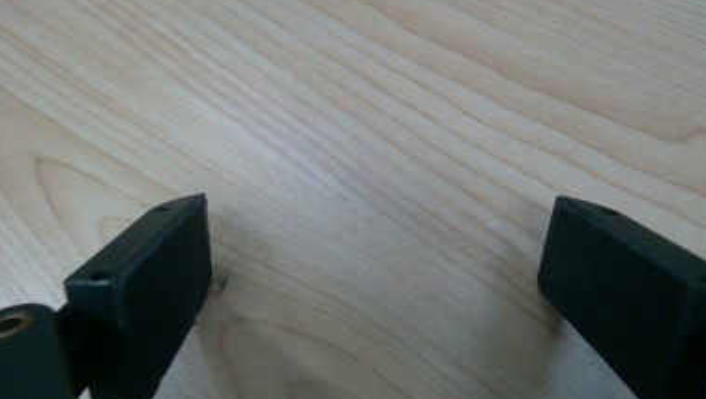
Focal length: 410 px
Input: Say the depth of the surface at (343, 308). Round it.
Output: 10 cm
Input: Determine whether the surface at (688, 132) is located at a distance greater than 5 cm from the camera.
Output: Yes
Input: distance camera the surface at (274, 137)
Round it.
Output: 12 cm
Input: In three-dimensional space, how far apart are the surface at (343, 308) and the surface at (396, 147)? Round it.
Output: 5 cm
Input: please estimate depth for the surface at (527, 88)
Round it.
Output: 13 cm
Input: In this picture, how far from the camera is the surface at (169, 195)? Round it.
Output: 11 cm
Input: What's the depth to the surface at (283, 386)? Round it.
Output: 9 cm
